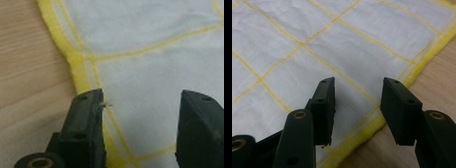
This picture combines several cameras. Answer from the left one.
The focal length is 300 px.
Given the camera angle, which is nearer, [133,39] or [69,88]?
[69,88]

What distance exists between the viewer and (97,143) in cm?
8.3

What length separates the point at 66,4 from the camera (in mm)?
160

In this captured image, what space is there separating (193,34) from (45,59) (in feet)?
0.257

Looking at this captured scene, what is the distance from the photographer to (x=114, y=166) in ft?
0.379

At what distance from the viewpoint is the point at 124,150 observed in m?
0.120

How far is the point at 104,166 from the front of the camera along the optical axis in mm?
113

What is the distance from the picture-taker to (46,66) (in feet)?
0.448

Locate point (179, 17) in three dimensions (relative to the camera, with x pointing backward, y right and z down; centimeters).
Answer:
(-16.8, 3.7, -3.6)

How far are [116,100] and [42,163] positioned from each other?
0.213ft

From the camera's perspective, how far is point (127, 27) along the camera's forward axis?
15.8cm

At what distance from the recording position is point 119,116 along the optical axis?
12.8 cm

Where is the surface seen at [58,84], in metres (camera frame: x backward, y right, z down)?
(-0.132, -0.023, 0.000)

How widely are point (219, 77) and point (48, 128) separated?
8.5 cm

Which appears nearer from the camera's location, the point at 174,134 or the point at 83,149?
the point at 83,149

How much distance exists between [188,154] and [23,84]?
0.248 ft

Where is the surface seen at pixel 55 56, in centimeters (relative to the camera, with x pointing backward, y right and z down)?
(-14.0, -2.6, -1.2)

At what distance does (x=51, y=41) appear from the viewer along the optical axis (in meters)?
0.145

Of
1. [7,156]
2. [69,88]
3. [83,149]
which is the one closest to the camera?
[83,149]

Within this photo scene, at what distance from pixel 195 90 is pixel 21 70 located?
3.11 inches

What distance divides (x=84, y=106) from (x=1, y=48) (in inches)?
2.68

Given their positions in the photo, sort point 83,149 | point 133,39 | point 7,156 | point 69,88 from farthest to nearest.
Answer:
point 133,39, point 69,88, point 7,156, point 83,149
